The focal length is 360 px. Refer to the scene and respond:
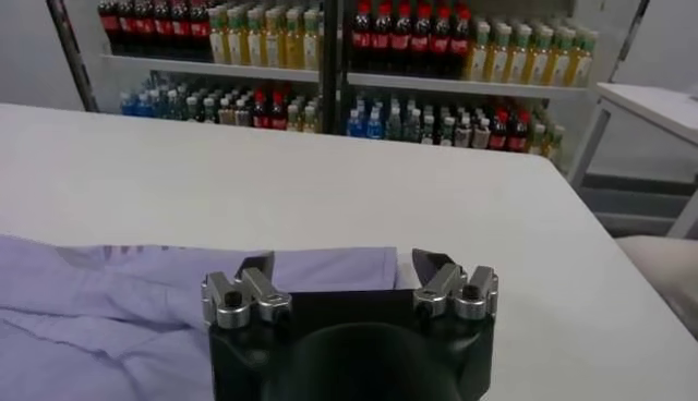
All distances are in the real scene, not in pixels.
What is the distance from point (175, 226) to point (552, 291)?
41.8cm

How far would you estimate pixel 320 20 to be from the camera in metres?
1.31

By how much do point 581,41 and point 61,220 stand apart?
1.53 meters

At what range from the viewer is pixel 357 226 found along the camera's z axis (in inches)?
17.28

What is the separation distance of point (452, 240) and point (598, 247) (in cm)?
17.6

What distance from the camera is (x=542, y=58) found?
1281 millimetres

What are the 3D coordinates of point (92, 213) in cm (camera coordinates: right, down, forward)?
(-31.2, 1.0, 42.9)

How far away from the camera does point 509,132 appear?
4.640 ft

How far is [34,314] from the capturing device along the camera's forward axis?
305 millimetres

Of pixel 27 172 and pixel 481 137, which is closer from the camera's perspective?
pixel 27 172

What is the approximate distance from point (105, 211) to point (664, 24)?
2.29 m

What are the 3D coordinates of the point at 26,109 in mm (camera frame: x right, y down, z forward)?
(-617, -180, 679)

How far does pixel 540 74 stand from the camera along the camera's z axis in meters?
1.31

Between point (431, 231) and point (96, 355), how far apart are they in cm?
34.5

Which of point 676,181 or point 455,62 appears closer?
point 455,62

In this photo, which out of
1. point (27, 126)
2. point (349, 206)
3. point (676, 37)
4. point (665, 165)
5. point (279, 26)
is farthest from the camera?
point (665, 165)

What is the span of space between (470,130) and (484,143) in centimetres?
7.8

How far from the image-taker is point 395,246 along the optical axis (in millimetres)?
406

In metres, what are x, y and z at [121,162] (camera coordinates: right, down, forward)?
(-0.345, -0.063, 0.535)

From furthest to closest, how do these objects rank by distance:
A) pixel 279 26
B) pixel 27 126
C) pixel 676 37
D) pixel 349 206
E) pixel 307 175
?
pixel 676 37, pixel 279 26, pixel 27 126, pixel 307 175, pixel 349 206

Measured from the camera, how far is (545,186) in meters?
0.55

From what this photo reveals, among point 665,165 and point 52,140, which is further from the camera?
point 665,165

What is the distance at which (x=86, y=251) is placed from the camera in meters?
0.37
